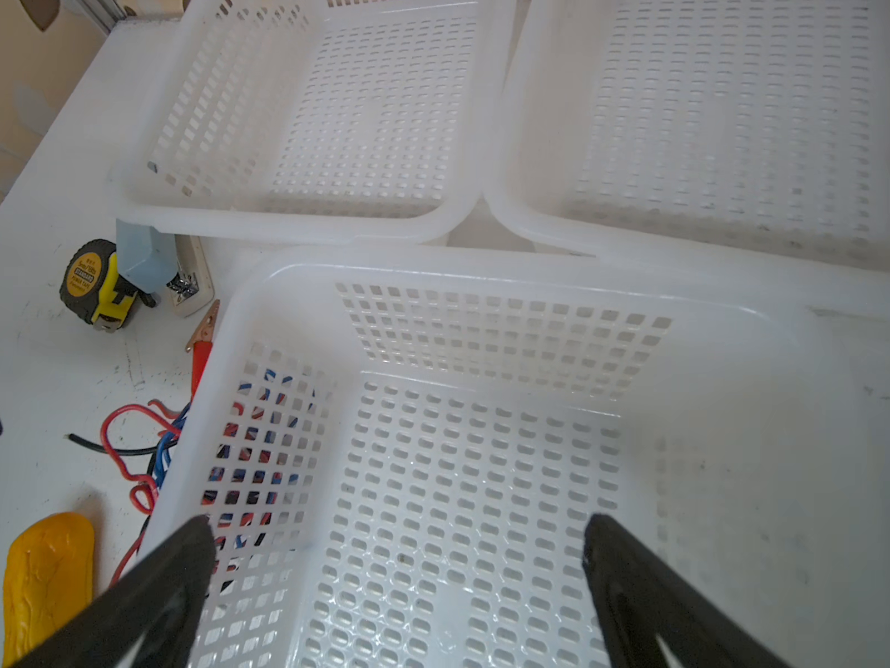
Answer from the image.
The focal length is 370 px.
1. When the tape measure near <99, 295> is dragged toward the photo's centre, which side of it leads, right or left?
right
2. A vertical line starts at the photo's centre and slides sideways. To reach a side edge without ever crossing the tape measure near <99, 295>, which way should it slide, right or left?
right
